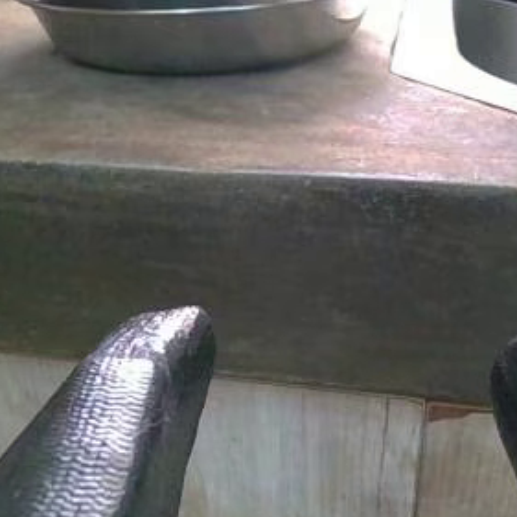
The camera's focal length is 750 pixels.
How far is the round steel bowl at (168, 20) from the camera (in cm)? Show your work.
Physical size ≈ 13.5 cm
Endpoints: (48, 32), (369, 1)
Size in the image = √((369 - 48)² + (32 - 1)²) = 322 px
Distance = focal length × physical size / size in the image = 750 × 13.5 / 322 = 31.4 cm
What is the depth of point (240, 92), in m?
0.28
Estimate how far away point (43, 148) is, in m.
0.23
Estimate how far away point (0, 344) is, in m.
0.27
